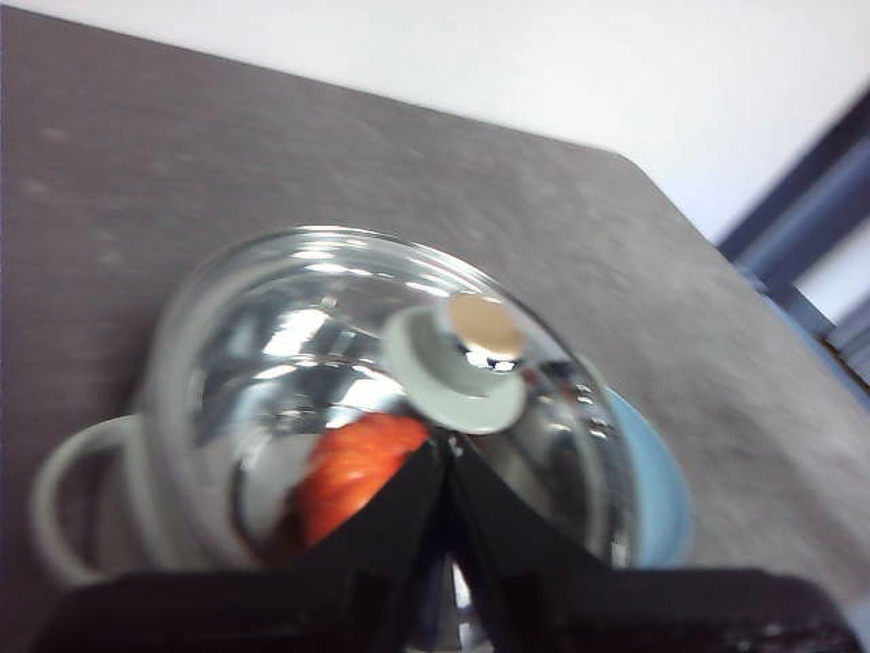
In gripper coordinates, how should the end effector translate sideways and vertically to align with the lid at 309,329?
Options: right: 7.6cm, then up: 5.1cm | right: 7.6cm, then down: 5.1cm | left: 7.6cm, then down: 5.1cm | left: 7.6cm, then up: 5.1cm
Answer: left: 7.6cm, then down: 5.1cm
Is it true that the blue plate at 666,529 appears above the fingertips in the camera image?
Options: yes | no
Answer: no
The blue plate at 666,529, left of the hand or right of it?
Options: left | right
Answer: right
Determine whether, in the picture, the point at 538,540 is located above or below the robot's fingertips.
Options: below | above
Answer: below
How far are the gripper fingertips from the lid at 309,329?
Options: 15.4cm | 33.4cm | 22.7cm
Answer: 22.7cm
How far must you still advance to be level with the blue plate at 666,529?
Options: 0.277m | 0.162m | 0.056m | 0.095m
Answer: 0.277m
